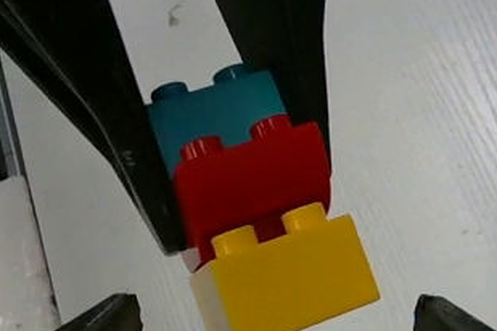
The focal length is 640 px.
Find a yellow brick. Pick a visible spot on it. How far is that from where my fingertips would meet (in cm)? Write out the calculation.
Where the fingertips would meet: at (274, 307), depth: about 14.9 cm
Yellow brick: at (259, 293), depth: about 12.5 cm
Forward = object depth - fingertip depth = 12.5 - 14.9 = -2.4 cm
Right of the fingertips: about -0.3 cm
Down from the fingertips: about -0.6 cm
Distance = sqrt(forward^2 + right^2 + down^2) = sqrt((-2.4)^2 + (-0.3)^2 + (-0.6)^2) = 2.5 cm
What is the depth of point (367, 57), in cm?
40.5
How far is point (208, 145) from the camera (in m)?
0.13
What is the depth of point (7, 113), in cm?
46.8
